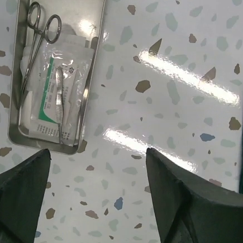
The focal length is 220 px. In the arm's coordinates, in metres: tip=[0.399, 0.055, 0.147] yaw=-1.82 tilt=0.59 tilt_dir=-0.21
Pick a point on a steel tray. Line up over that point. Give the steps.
Steel tray: pixel (76, 2)
Going straight down, the gripper lands at: (105, 109)
Offset right in the image ≈ -0.034 m
Offset up in the image ≈ 0.124 m
Image right, in the arm's axes = (cos(yaw), sin(yaw)) = (cos(-1.82), sin(-1.82)) = (-0.247, -0.969)
Image up, in the arm's axes = (-sin(yaw), cos(yaw)) = (0.969, -0.247)
Move = offset right × image right + offset up × image up = -0.034 × (-0.247, -0.969) + 0.124 × (0.969, -0.247) = (0.129, 0.002) m
New position = tip + move = (0.399, 0.055) + (0.129, 0.002) = (0.528, 0.057) m
Length of the move = √(0.129² + 0.002²) = 0.129 m
Already lined up (within 0.02 m)? 0.129 ≥ 0.02, so no
